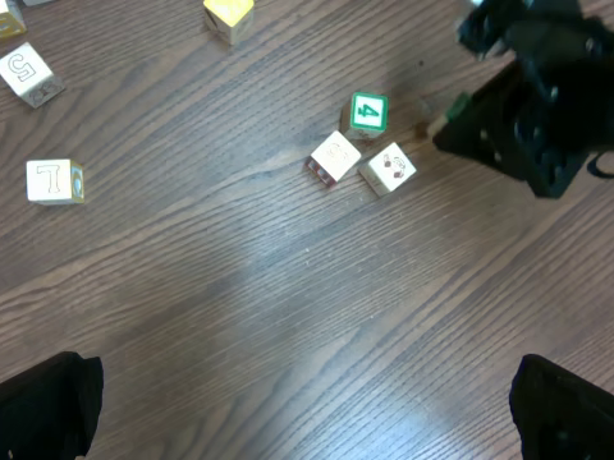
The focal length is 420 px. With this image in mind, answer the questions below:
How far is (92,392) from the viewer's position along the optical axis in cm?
9.2

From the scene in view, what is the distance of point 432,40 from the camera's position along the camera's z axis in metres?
0.39

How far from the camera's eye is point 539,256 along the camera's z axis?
1.286 feet

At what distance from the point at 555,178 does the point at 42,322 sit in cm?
37.8

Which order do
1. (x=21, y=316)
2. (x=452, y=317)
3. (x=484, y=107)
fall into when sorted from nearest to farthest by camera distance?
1. (x=484, y=107)
2. (x=21, y=316)
3. (x=452, y=317)

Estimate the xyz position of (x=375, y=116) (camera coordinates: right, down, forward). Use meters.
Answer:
(0.055, -0.092, 0.339)

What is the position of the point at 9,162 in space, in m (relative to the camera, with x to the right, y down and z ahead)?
(-0.236, -0.053, 0.317)

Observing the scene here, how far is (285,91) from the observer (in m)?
0.36

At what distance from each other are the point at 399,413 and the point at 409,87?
0.29m

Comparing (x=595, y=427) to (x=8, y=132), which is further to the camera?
(x=8, y=132)

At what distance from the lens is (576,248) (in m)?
0.40

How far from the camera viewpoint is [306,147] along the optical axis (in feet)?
1.18

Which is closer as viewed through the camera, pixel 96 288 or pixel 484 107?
pixel 484 107

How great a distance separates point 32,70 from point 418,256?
340 millimetres

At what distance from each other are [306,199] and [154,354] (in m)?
0.18

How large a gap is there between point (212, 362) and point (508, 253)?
28.0 centimetres

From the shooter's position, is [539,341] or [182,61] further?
[539,341]

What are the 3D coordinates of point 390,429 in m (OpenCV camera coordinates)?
(0.072, 0.173, 0.359)

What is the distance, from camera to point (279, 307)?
1.141ft

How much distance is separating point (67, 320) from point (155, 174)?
135 millimetres

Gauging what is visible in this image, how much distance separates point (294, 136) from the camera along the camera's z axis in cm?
35.8

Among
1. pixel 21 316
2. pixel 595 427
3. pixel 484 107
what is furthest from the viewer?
pixel 21 316

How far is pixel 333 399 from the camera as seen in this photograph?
352 millimetres
